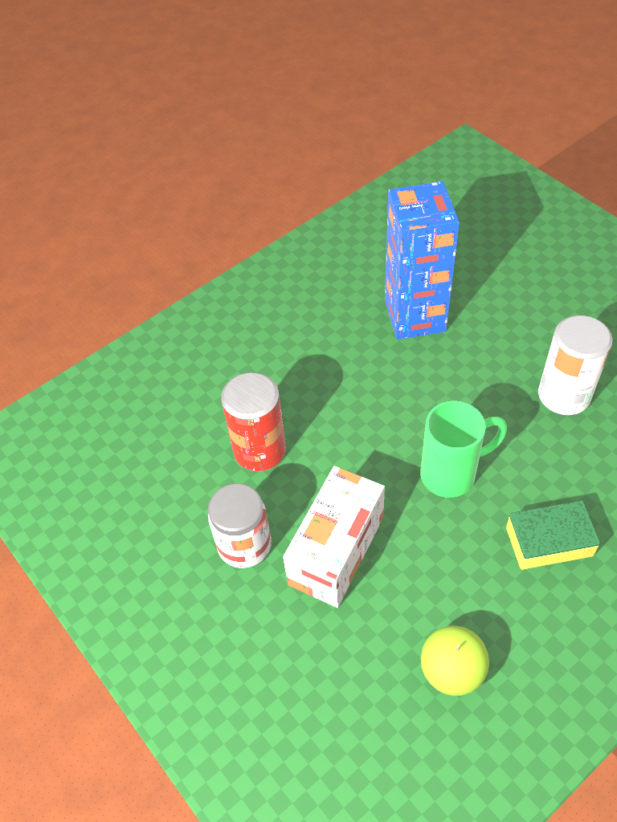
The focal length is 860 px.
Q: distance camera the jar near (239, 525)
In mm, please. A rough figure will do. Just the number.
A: 912
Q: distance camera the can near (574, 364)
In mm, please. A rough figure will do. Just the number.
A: 999
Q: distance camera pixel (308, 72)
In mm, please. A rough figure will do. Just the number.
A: 3126
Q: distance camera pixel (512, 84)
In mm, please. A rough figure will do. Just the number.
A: 3024
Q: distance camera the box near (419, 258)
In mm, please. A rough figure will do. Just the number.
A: 1048
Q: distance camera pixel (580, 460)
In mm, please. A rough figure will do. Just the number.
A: 1045
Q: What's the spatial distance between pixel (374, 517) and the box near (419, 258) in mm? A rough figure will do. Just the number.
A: 323
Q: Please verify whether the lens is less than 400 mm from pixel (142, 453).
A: nope
